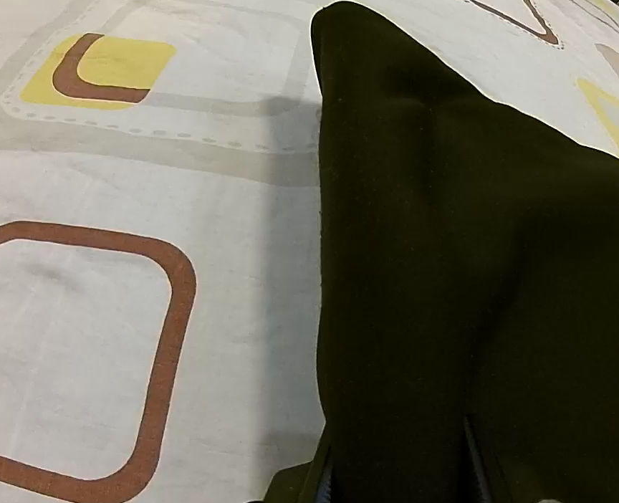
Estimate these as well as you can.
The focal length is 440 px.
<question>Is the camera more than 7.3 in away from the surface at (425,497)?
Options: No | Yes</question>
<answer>No</answer>
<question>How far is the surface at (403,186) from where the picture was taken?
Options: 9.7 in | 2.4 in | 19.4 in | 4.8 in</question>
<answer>4.8 in</answer>
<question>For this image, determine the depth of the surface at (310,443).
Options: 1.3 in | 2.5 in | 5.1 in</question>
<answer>5.1 in</answer>
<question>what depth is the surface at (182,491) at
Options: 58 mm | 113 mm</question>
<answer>113 mm</answer>
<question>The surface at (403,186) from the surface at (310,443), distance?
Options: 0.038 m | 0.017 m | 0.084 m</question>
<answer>0.084 m</answer>
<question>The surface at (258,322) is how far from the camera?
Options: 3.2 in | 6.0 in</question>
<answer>6.0 in</answer>
